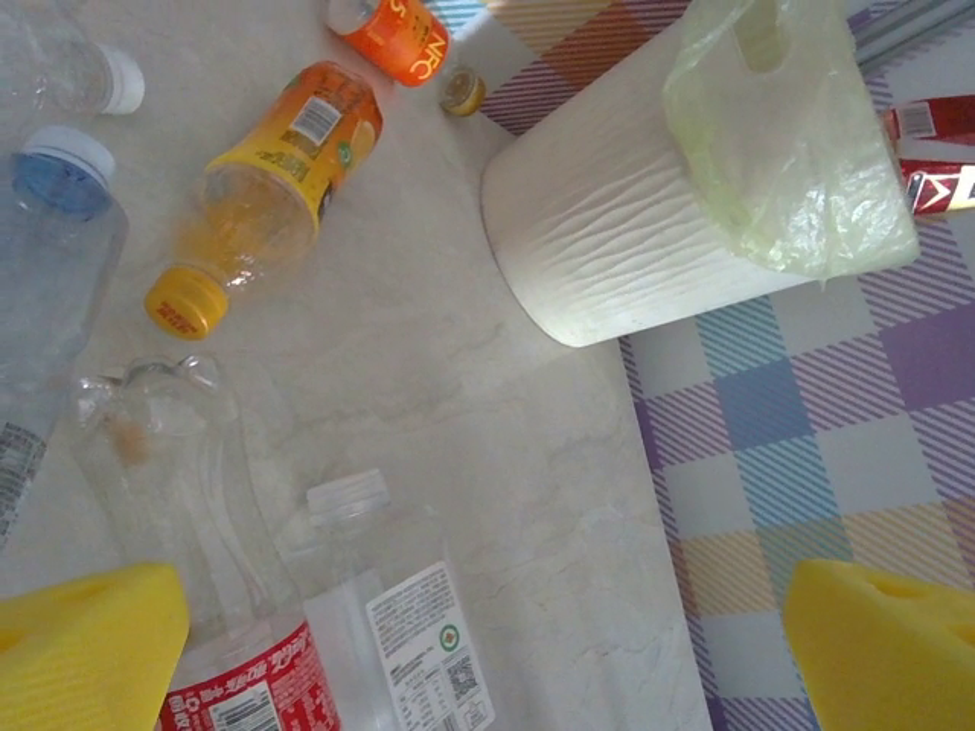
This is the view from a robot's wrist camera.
For alignment with the blue-capped bottle at x=63, y=221, would you move the gripper left or right?
[A] left [B] right
A

From where this photo was taken, how far away is the blue-capped bottle at x=63, y=221?
[A] 23 cm [B] 6 cm [C] 10 cm [D] 15 cm
A

